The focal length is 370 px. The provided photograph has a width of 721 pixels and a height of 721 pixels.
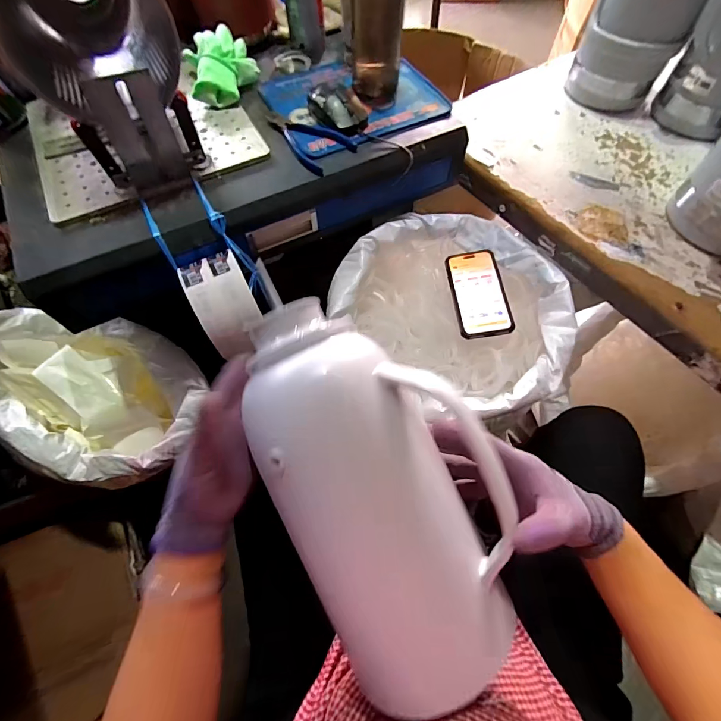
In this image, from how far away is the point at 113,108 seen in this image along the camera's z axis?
0.41 m

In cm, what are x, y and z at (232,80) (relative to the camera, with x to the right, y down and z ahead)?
(-19.2, -41.9, 55.2)

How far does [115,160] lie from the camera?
1.473 ft

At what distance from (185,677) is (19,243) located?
0.50 m

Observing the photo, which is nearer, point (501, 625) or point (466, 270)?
point (501, 625)

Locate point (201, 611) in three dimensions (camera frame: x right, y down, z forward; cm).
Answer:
(-13.7, 21.6, 31.8)

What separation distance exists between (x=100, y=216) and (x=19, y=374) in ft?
1.23

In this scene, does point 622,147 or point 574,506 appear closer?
point 574,506

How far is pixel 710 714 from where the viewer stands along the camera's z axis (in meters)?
0.29

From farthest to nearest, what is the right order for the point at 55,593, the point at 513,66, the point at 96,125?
the point at 513,66
the point at 55,593
the point at 96,125

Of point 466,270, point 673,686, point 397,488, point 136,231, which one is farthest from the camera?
point 466,270

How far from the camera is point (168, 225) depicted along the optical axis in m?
0.47

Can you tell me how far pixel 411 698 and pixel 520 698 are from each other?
0.546ft

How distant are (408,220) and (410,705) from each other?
60.6 centimetres

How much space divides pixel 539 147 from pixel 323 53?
41.5 cm

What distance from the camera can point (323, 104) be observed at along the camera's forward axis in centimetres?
53.8

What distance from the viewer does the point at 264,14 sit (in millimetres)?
650

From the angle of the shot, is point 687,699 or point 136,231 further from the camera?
point 136,231

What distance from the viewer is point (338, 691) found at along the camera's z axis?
1.259 ft

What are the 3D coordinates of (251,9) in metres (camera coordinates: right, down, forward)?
(-0.187, -0.603, 0.635)

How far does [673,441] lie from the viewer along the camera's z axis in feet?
2.47

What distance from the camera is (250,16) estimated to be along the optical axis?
0.64m

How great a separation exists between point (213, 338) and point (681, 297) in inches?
24.46
